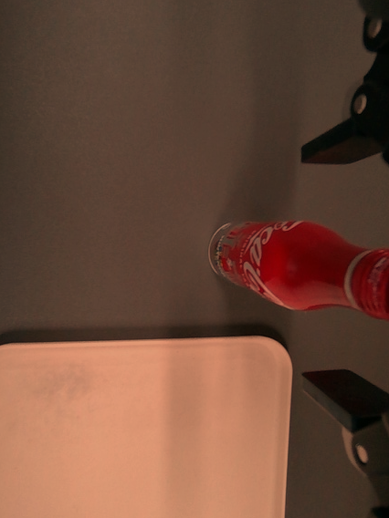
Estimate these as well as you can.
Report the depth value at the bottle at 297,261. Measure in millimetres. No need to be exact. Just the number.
175

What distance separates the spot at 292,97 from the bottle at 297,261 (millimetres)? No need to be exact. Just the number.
202

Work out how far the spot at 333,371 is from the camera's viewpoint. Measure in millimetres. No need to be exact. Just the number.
145

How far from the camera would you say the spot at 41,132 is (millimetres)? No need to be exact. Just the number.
266

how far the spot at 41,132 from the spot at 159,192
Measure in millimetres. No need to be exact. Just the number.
102

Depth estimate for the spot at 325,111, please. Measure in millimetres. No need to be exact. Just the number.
319

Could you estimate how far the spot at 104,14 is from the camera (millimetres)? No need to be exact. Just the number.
270

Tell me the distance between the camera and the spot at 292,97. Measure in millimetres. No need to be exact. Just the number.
311

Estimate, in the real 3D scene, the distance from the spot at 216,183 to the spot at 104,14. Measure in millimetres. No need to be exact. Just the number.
161

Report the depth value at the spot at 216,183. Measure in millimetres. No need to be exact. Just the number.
300

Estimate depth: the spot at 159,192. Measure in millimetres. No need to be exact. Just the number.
290

